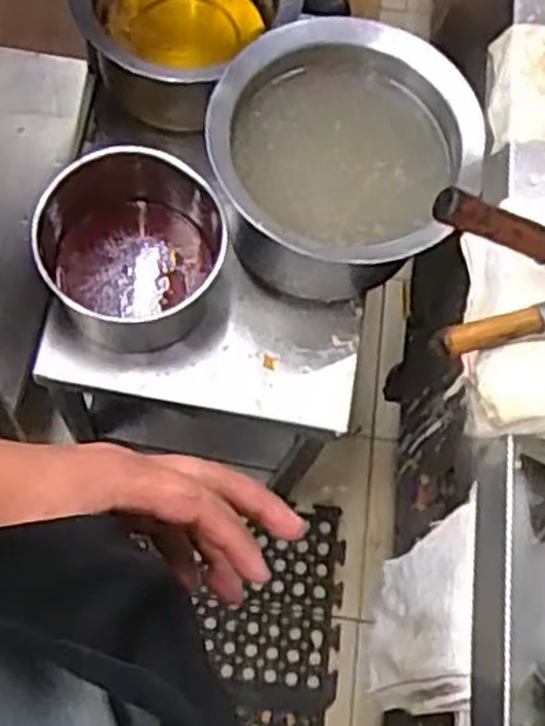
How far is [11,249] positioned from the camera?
54.68 inches

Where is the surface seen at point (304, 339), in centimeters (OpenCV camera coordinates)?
(3.5, -2.8, 104.3)

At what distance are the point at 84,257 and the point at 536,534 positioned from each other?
61.9cm

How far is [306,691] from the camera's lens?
1.412m

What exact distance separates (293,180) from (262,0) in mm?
275

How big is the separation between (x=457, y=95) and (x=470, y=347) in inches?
14.83

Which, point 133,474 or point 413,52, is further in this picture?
point 413,52

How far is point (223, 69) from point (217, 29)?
21.6cm

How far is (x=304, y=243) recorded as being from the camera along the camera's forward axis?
34.66 inches

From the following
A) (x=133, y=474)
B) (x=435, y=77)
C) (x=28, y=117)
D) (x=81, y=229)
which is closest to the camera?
(x=133, y=474)

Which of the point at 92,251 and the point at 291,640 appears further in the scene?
the point at 291,640

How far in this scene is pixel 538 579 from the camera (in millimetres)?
688

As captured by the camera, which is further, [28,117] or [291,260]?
[28,117]

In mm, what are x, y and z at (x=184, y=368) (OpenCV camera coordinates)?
(-102, 6, 1029)

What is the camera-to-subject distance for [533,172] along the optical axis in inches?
32.69

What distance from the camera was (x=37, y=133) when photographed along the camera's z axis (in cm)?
146.6

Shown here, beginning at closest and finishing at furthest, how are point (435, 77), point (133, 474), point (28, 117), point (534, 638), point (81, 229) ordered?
1. point (133, 474)
2. point (534, 638)
3. point (435, 77)
4. point (81, 229)
5. point (28, 117)

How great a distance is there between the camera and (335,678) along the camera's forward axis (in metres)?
1.424

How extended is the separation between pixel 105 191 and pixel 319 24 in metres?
0.311

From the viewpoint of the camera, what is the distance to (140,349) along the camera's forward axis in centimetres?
103.0

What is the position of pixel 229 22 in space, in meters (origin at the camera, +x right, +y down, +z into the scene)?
(-0.055, -0.433, 1.119)

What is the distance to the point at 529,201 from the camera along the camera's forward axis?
0.825m

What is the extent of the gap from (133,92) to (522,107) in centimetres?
49.1
